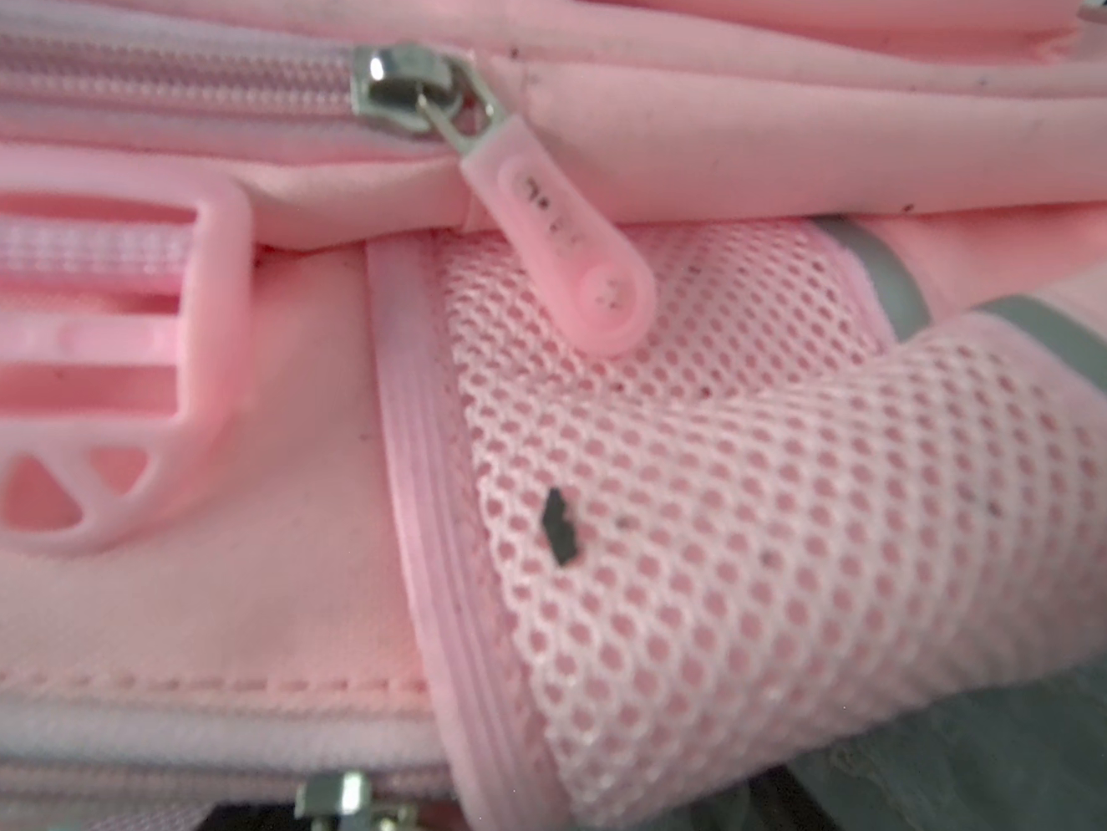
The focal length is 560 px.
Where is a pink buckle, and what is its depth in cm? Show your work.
Location: (47, 364)
Edges: (30, 550), (62, 149)
Size in the image = √((62 - 30)² + (550 - 149)²) = 402 px
Actual size ≈ 4.1 cm
Distance = focal length · actual size / size in the image = 560 · 4.1 / 402 = 5.7 cm
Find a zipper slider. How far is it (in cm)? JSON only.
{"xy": [352, 816], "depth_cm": 5.3}
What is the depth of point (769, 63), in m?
0.079
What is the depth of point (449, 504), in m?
0.061
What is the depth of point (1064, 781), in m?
0.126
